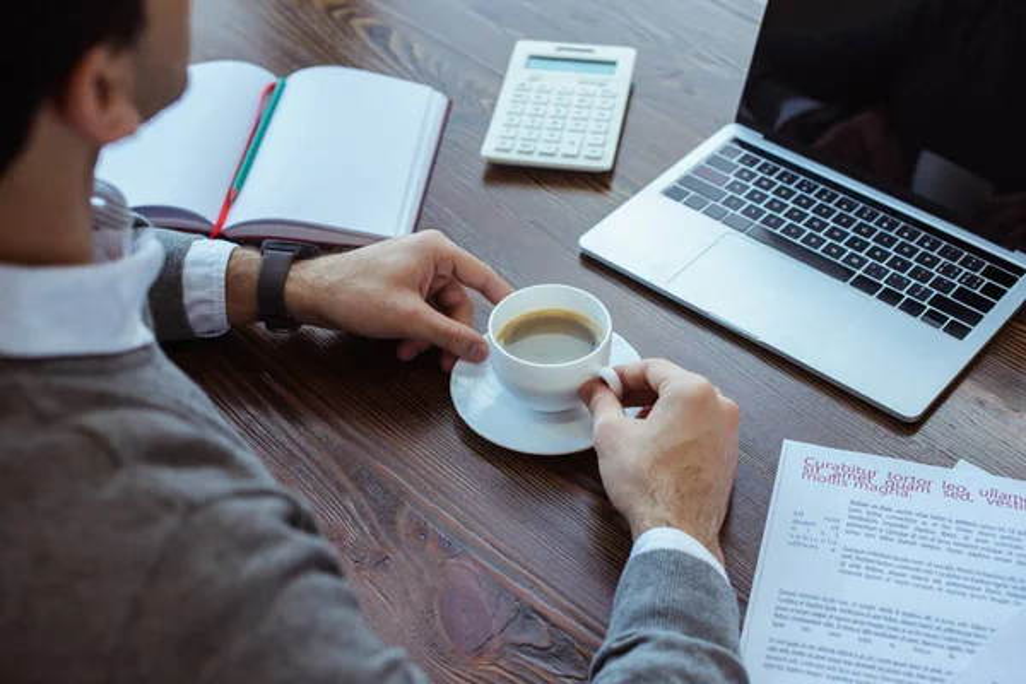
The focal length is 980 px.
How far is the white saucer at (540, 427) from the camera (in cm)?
88.0
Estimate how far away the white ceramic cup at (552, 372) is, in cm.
85.5
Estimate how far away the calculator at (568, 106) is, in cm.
120.3
